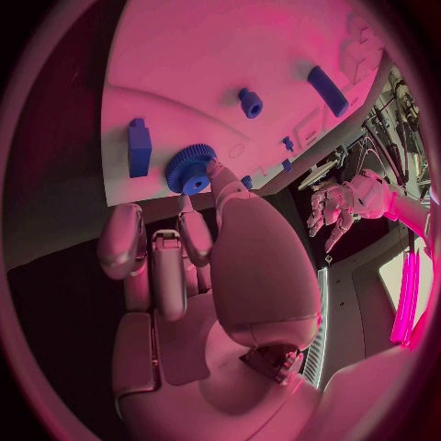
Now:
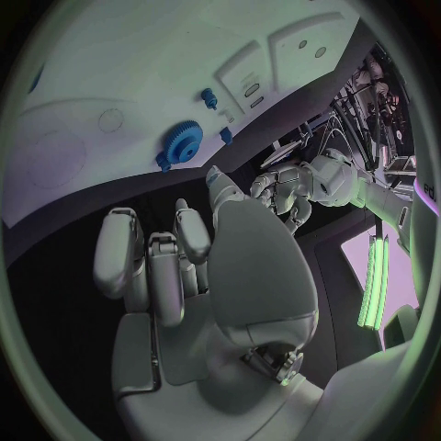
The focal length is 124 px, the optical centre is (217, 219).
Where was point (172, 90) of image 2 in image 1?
[271, 135]
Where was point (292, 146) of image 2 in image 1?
[328, 166]
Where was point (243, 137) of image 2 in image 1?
[294, 163]
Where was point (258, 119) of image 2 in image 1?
[307, 149]
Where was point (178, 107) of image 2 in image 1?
[269, 145]
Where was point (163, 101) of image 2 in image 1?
[264, 141]
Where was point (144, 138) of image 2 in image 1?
[244, 163]
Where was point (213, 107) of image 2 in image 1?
[290, 147]
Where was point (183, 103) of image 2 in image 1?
[272, 143]
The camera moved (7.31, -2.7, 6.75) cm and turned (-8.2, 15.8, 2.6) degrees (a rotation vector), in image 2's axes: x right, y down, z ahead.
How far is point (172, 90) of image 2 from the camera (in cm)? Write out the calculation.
In image 1: (271, 135)
Lens distortion: too large to triangulate
Estimated depth ≈ 8.7 cm
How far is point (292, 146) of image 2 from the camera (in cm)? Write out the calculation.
In image 1: (328, 166)
Lens distortion: too large to triangulate
Estimated depth ≈ 122.8 cm
